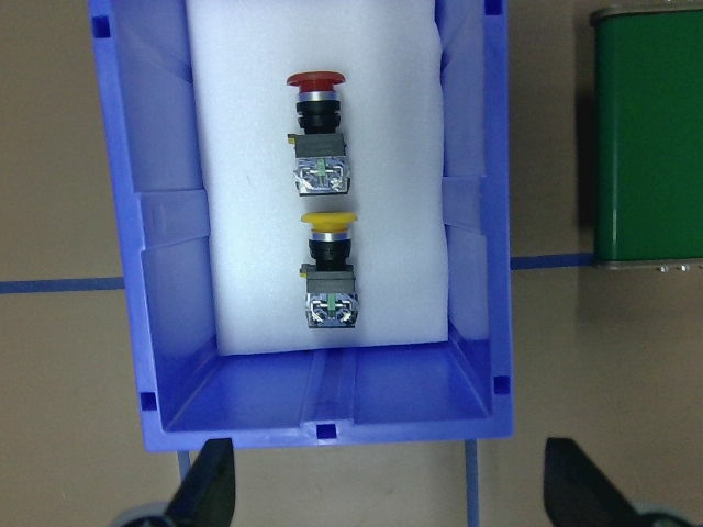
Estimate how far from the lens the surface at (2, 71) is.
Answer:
381 mm
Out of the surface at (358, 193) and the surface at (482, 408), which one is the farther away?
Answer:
the surface at (358, 193)
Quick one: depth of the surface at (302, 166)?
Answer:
334 mm
